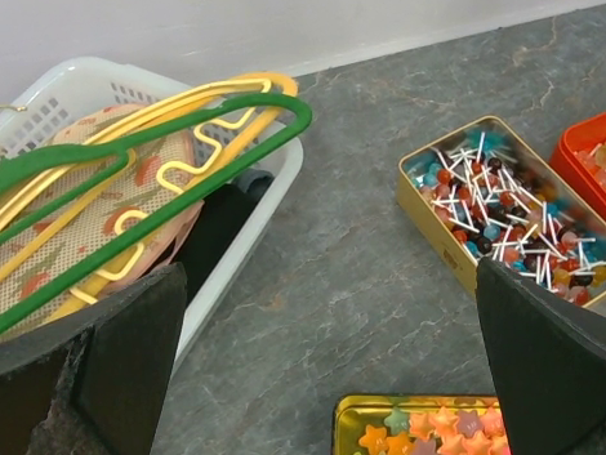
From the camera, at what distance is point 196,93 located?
0.419 meters

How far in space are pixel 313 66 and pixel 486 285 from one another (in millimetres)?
498

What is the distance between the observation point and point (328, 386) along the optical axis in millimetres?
409

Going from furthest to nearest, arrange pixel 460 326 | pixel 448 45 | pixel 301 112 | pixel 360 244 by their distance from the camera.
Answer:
pixel 448 45 > pixel 360 244 > pixel 460 326 > pixel 301 112

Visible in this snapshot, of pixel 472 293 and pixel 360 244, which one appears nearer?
pixel 472 293

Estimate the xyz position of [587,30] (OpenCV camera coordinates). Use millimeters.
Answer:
(347, -241, 585)

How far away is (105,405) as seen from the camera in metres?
0.101

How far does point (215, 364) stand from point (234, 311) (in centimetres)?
4.7

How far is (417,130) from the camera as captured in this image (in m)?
0.531

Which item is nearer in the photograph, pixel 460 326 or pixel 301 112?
pixel 301 112

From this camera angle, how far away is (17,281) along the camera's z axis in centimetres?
36.9

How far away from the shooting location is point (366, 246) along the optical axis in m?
0.468

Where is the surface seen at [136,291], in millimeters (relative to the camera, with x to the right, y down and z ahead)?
(-38, 15, 120)

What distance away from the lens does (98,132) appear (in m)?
0.445

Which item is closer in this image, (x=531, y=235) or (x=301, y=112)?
(x=301, y=112)

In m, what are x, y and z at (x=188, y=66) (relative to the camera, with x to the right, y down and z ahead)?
(-0.125, -0.177, 0.558)

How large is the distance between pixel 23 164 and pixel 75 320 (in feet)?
1.140

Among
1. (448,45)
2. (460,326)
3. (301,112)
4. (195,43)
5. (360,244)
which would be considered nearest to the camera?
(301,112)

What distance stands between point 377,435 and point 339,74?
0.393 m

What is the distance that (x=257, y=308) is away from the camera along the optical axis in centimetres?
44.9

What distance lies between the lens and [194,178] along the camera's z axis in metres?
0.382

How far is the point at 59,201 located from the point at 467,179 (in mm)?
346

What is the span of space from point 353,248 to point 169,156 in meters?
0.182
